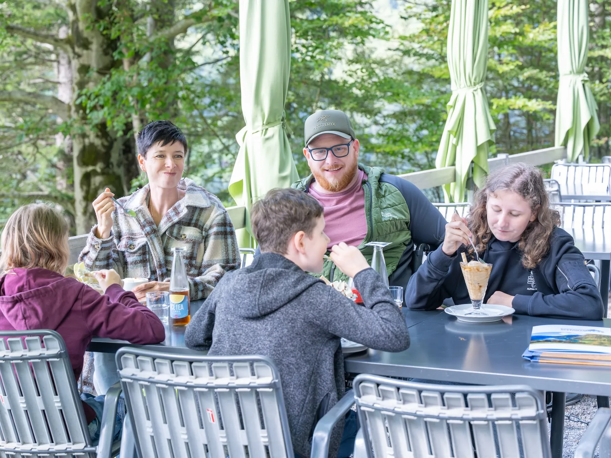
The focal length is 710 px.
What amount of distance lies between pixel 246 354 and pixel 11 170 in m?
10.1

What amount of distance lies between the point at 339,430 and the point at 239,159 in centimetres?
217

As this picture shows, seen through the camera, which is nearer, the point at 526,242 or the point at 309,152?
the point at 526,242

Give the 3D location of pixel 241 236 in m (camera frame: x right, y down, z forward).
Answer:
(-0.34, 0.04, 3.76)

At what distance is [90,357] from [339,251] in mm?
1238

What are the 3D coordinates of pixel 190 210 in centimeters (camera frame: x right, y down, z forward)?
(-45, -7, 279)

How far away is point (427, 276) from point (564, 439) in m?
1.16

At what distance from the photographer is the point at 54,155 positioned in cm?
1044

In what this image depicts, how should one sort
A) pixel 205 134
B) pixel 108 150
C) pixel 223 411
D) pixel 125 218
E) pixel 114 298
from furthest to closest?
pixel 205 134, pixel 108 150, pixel 125 218, pixel 114 298, pixel 223 411

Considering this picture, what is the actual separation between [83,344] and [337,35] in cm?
1098

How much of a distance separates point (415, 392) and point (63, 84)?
964 cm

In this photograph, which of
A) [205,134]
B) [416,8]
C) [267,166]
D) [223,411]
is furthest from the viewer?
[416,8]

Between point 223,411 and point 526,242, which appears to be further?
point 526,242

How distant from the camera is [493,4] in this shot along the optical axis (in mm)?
13635

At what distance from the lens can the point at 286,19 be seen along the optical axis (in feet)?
11.5

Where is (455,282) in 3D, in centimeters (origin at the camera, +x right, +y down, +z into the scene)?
(51, 18, 242)

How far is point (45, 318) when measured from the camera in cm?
194

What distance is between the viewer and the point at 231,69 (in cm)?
1158

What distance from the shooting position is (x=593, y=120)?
303 inches

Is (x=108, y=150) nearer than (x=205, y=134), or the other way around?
(x=108, y=150)

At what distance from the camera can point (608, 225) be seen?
12.7ft

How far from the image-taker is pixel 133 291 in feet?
8.01

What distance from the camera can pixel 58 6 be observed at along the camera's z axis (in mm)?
10311
